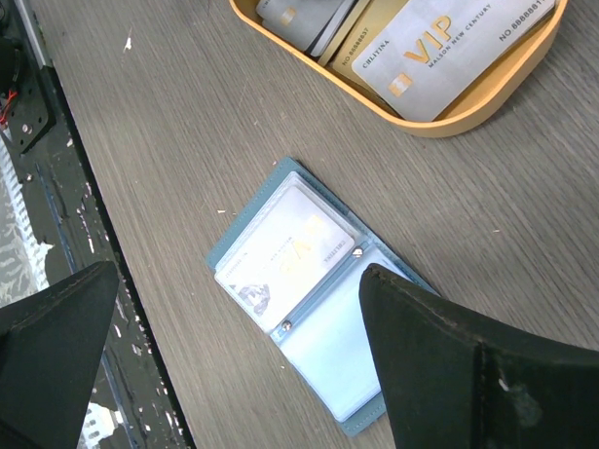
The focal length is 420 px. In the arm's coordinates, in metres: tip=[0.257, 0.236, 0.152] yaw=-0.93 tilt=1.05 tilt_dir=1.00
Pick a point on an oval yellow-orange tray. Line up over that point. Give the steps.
Oval yellow-orange tray: at (502, 86)
Spot straight below the gripper: (348, 263)
Offset right in the picture ≈ 0.085 m
Offset up in the picture ≈ 0.087 m
Picture right, in the arm's axes = (cos(yaw), sin(yaw)) = (cos(-0.93), sin(-0.93)) = (0.598, -0.802)
Picture up, in the arm's axes = (-sin(yaw), cos(yaw)) = (0.802, 0.598)
Move = offset right × picture right + offset up × picture up = 0.085 × (0.598, -0.802) + 0.087 × (0.802, 0.598) = (0.121, -0.016) m
Target = tip + move = (0.257, 0.236) + (0.121, -0.016) = (0.378, 0.220) m
Distance to move = √(0.121² + (-0.016)²) = 0.122 m
Already lined up (within 0.02 m)? 0.122 ≥ 0.02, so no
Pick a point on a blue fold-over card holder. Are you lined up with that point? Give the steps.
Blue fold-over card holder: at (295, 249)
Spot straight below the gripper: (348, 263)
Offset right in the picture ≈ -0.033 m
Offset up in the picture ≈ 0.009 m
Picture right, in the arm's axes = (cos(yaw), sin(yaw)) = (cos(-0.93), sin(-0.93)) = (0.598, -0.802)
Picture up, in the arm's axes = (-sin(yaw), cos(yaw)) = (0.802, 0.598)
Move = offset right × picture right + offset up × picture up = -0.033 × (0.598, -0.802) + 0.009 × (0.802, 0.598) = (-0.013, 0.032) m
Target = tip + move = (0.257, 0.236) + (-0.013, 0.032) = (0.244, 0.268) m
Distance to move = √((-0.013)² + 0.032²) = 0.035 m
Lined up (within 0.02 m)? 0.035 ≥ 0.02, so no
